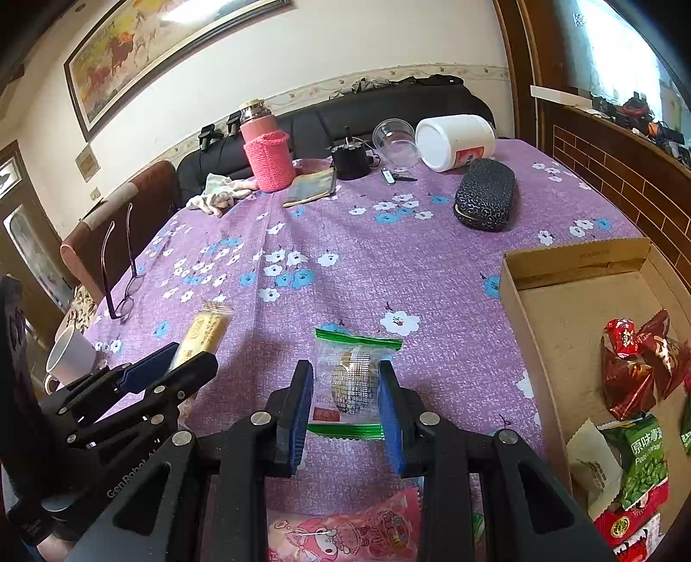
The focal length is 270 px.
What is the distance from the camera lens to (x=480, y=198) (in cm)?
22.6

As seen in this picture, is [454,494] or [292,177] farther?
[292,177]

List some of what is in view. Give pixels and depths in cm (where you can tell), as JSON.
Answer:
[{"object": "clear green-edged snack packet", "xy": [352, 376]}, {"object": "purple flowered tablecloth", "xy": [389, 268], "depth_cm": 22.9}]

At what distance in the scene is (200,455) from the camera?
0.064m

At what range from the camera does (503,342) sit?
15.4cm

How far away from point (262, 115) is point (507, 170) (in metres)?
0.410

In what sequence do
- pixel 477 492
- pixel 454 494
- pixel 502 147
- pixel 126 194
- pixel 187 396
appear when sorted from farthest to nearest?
pixel 126 194
pixel 502 147
pixel 187 396
pixel 477 492
pixel 454 494

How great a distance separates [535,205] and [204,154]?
1.639 metres

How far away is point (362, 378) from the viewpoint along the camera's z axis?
117mm

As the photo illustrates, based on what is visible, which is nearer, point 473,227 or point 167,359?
point 167,359

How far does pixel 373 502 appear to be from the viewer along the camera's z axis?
11.1 centimetres

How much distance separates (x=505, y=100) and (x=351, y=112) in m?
0.972

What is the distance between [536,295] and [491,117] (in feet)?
4.772

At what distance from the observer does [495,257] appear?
0.207 m

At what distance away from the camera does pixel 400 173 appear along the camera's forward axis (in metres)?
0.375

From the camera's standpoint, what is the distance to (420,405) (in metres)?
0.089

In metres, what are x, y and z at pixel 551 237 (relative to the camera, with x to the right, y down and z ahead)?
(0.212, -0.062, 0.201)

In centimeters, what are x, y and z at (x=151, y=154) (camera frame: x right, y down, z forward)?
(-137.7, -104.9, 134.7)
